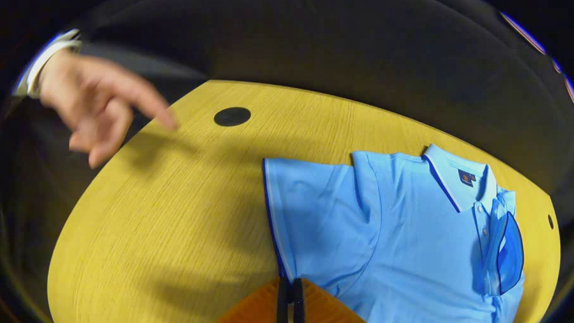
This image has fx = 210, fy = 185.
<question>How far from the yellow wooden table seen at (160, 224) is point (137, 219)? In meters, please.</question>
<answer>0.035</answer>
<question>What's the range from the camera to point (137, 219)? In meters, please.</question>
<answer>0.170</answer>
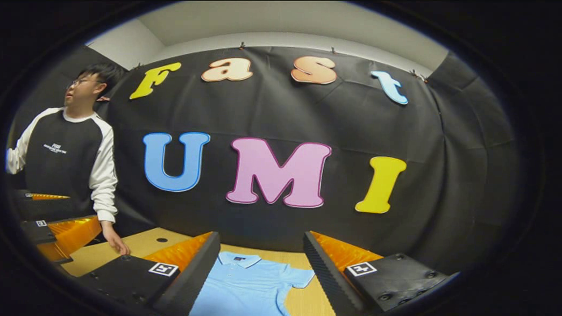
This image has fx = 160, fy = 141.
<question>How far from point (351, 149) is point (323, 165)? In meters, please.</question>
<answer>0.140</answer>
<question>What's the range from the camera to point (323, 165)? In meters, please.</question>
<answer>0.577</answer>
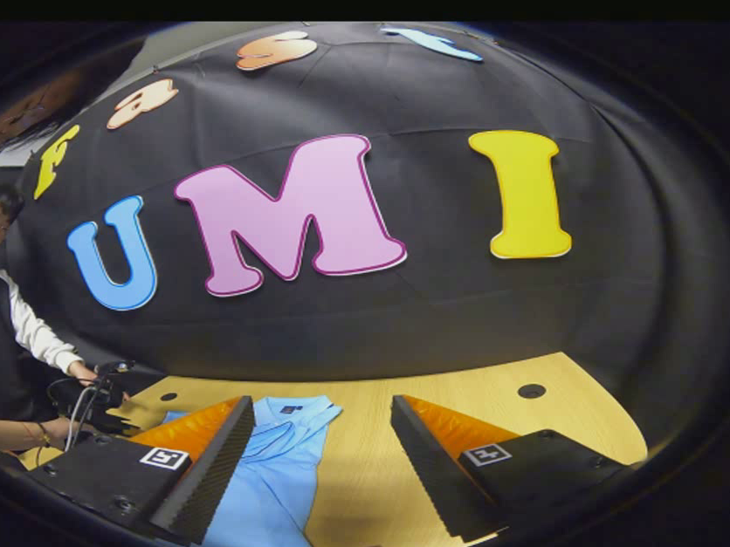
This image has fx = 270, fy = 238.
<question>How far from the shirt seen at (278, 475) is point (266, 260)? In meters, please.</question>
<answer>0.409</answer>
<question>What's the range from the camera to point (377, 270)? In meters, please.</question>
<answer>0.433</answer>
